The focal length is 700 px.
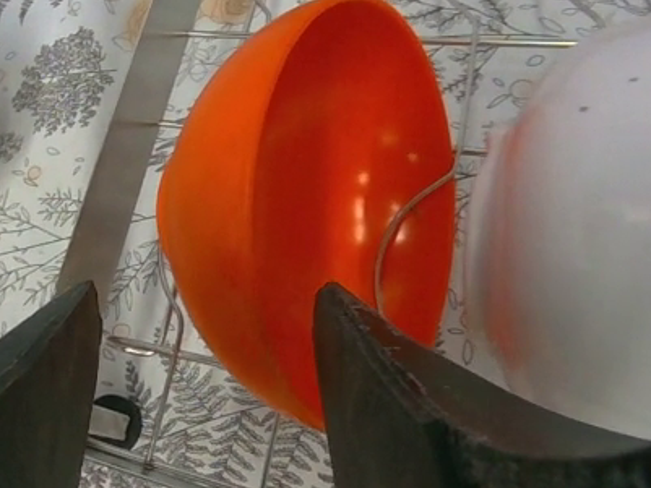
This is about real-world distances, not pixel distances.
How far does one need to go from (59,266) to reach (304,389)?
18.5 cm

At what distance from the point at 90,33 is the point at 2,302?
0.148 m

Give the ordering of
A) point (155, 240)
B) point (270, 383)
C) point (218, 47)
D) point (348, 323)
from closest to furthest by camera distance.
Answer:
point (348, 323), point (270, 383), point (155, 240), point (218, 47)

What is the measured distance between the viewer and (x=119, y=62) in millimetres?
339

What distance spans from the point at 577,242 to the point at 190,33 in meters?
0.250

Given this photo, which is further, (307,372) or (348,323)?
(307,372)

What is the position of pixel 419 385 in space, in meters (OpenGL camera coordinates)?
(0.011, -0.018, -0.093)

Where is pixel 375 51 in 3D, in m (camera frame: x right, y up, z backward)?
(0.013, 0.054, -0.197)

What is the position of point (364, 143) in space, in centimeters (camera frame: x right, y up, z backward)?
(1.1, 3.1, -21.6)

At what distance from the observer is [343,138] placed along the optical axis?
21.1cm

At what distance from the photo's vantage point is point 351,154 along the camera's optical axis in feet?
0.704

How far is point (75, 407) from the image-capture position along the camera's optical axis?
0.381 feet

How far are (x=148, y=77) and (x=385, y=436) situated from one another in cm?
28.0

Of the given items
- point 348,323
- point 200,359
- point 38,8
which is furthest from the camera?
point 38,8

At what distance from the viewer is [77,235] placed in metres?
0.305

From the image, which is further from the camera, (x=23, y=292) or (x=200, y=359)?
(x=23, y=292)

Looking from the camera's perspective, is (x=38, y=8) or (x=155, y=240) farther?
(x=38, y=8)

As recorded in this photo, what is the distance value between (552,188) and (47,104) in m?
0.280

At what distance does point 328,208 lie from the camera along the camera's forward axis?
0.214 m

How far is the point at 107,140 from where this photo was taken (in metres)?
0.321

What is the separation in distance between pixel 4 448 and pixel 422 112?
0.168m

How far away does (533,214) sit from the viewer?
0.139 metres

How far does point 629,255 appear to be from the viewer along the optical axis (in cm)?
12.7
